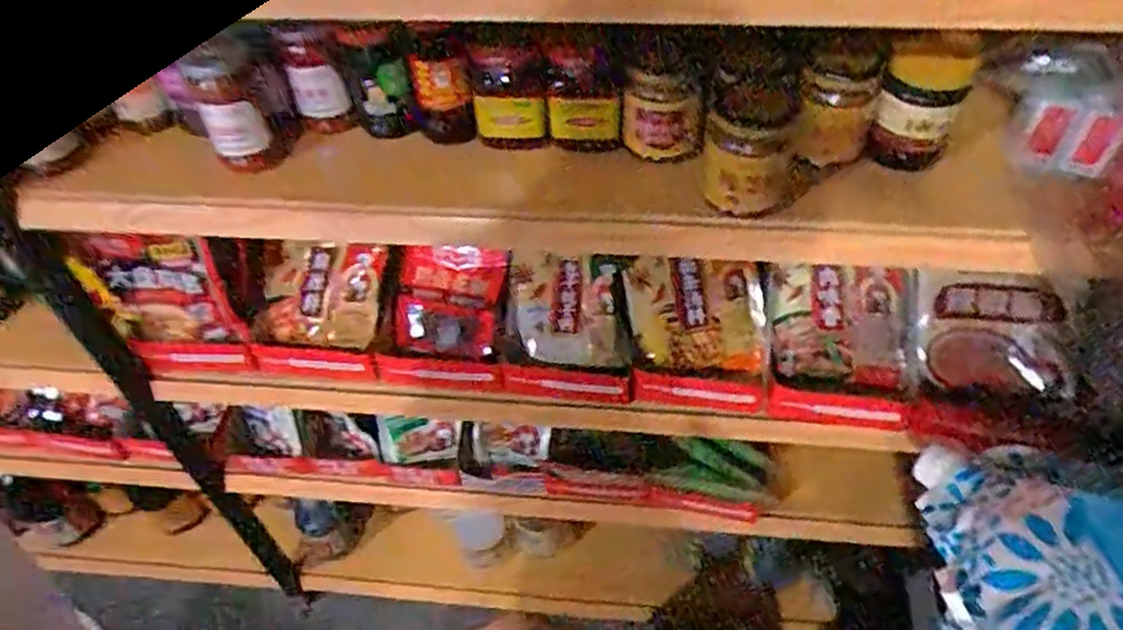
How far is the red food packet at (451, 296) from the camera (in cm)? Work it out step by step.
Edges: (395, 302), (499, 302)
Real span ≈ 12.8 cm
Apparent span = 499 − 395 = 104 px
Focal length ≈ 760 px
Depth = focal length × real span ÷ apparent span = 760 × 12.8 ÷ 104 = 93.5 cm
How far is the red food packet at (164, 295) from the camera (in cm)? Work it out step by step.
Edges: (68, 237), (240, 341)
Real span ≈ 23.5 cm
Apparent span = √((240 − 68)² + (341 − 237)²) = 201 px
Depth = focal length × real span ÷ apparent span = 760 × 23.5 ÷ 201 = 88.9 cm
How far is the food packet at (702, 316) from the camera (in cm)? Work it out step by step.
Edges: (627, 316), (766, 316)
Real span ≈ 16.3 cm
Apparent span = 766 − 627 = 139 px
Depth = focal length × real span ÷ apparent span = 760 × 16.3 ÷ 139 = 89.1 cm
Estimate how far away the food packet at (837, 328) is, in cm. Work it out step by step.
Edges: (770, 327), (907, 327)
Real span ≈ 16.2 cm
Apparent span = 907 − 770 = 137 px
Depth = focal length × real span ÷ apparent span = 760 × 16.2 ÷ 137 = 89.9 cm
